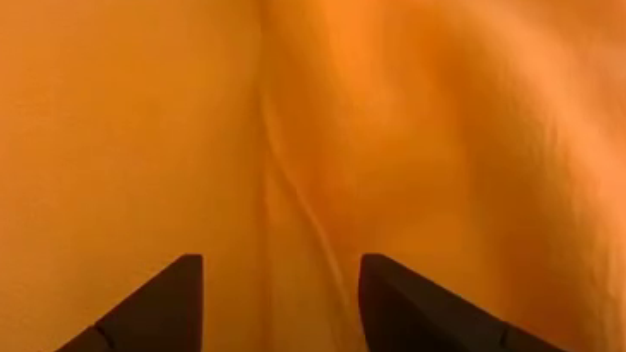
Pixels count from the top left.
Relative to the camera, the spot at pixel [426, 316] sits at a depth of 0.08 m.
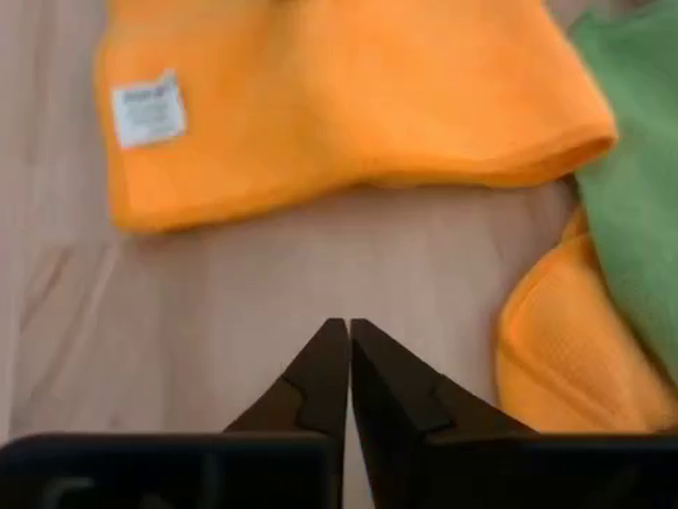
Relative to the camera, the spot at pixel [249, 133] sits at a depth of 0.17 m.
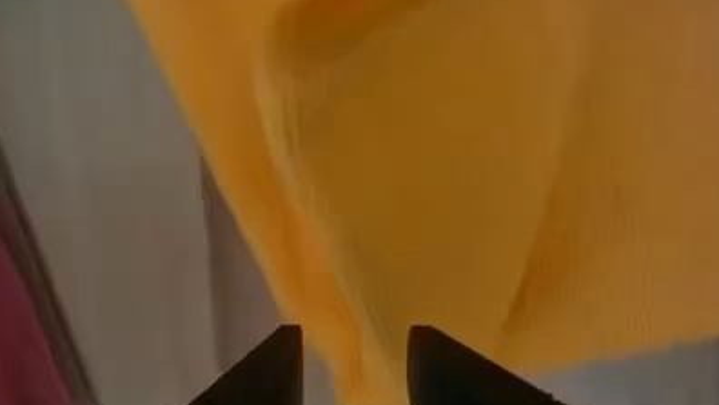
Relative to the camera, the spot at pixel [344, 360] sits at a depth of 0.14 m.
